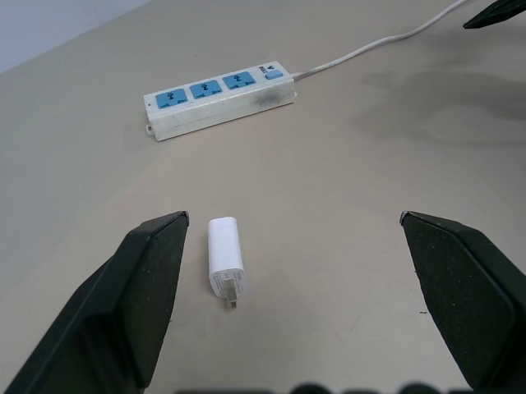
### Would a student be correct in claiming the camera is closer to the power strip than to the white charger?
no

### If you wanted to hide one of these under the other, which would go on top, the power strip or the white charger?
the power strip

### Sweeping upward from the bottom border of the picture, would the white charger be reached before the power strip?
yes

### A snug case is made for the power strip and another for the white charger. Which case should the gripper reach for to store the white charger, the smaller box or the bigger box?
the smaller box

### With image rows numbered from the top starting at zero, is the row number of the white charger larger than that of the power strip?
yes

